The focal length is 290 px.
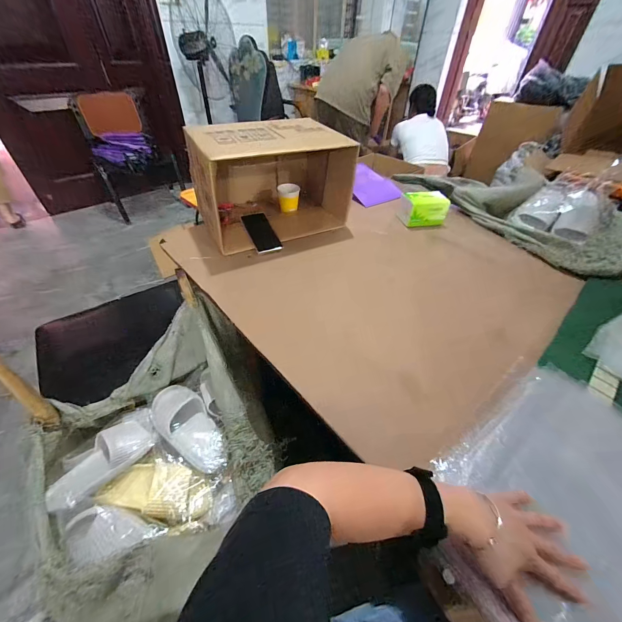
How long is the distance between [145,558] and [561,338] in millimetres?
914

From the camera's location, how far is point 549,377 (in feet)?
1.70

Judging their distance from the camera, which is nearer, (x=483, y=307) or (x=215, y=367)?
(x=215, y=367)

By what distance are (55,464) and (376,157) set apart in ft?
7.77

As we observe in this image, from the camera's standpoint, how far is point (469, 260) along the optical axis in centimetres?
87.2

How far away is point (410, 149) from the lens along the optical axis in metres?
2.35

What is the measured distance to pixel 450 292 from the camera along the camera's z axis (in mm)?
887

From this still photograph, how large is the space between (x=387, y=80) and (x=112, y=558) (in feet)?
8.79

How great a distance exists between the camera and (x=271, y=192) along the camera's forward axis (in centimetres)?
102.2

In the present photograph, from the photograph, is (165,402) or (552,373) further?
(165,402)

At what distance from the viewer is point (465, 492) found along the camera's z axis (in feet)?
1.07

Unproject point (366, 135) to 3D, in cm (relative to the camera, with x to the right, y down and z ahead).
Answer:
(44.8, -140.1, 228.8)

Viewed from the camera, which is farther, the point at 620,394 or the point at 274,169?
the point at 274,169

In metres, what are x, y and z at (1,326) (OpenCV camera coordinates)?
(-1.579, 0.079, 1.461)

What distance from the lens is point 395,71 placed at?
2.10m

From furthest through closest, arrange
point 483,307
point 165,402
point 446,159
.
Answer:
point 446,159
point 483,307
point 165,402

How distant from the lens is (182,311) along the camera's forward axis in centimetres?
77.3

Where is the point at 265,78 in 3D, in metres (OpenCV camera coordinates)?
(-0.360, -1.841, 2.268)

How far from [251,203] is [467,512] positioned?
0.99 metres

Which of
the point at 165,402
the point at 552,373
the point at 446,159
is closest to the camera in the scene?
the point at 552,373

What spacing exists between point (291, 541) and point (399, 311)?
24.61 inches

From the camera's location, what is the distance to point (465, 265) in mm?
875

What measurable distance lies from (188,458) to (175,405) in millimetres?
132
